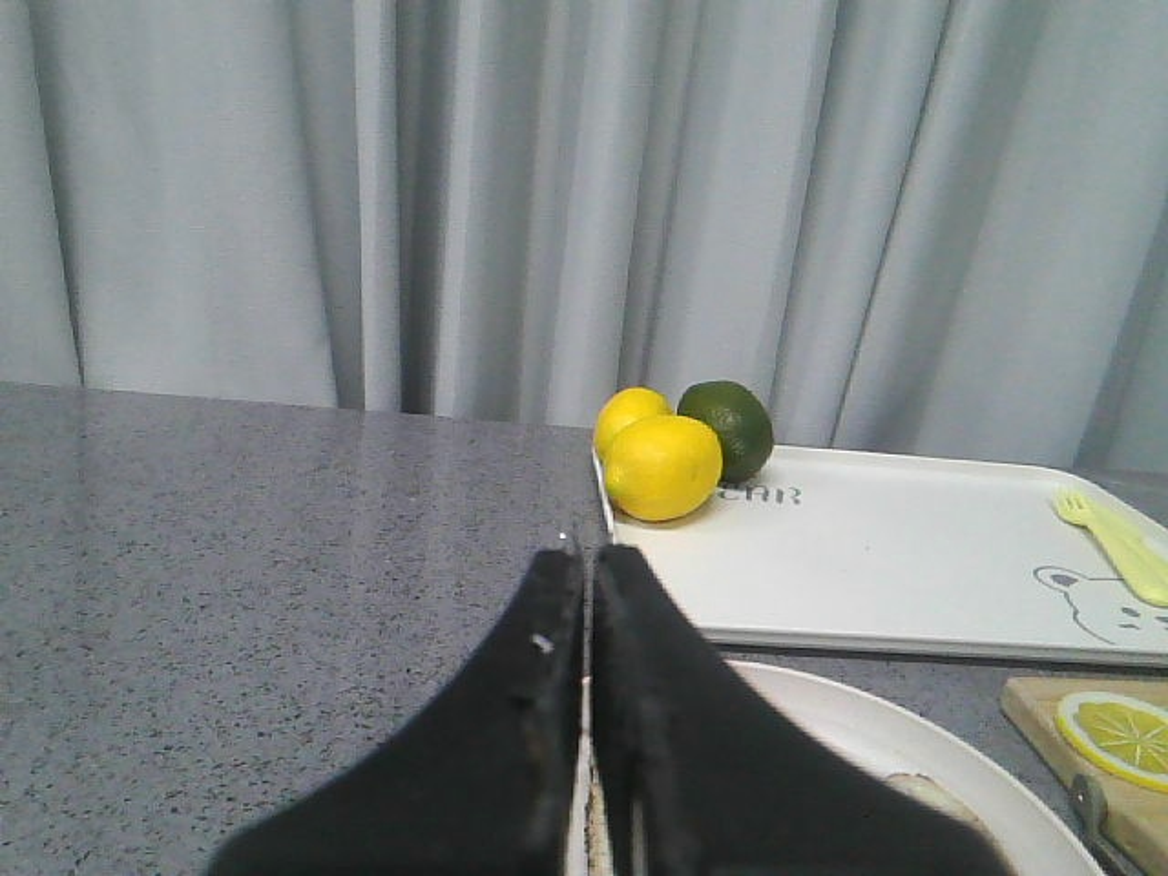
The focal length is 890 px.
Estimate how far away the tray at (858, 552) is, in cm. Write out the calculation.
Actual span ≈ 31.3 cm
Edge pixels: (613, 537), (1109, 563)
Apparent span = √((1109 - 613)² + (563 - 537)²) = 497 px
Depth = focal length × actual span / apparent span = 890 × 31.3 / 497 = 56.1 cm
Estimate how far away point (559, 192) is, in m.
0.714
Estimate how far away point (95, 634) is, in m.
0.398
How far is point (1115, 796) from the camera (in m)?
0.330
